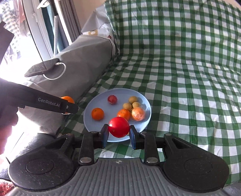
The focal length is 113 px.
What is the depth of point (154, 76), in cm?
44.3
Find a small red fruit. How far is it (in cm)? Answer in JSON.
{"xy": [118, 127], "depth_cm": 12.6}
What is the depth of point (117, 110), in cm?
33.9
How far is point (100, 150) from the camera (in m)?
0.26
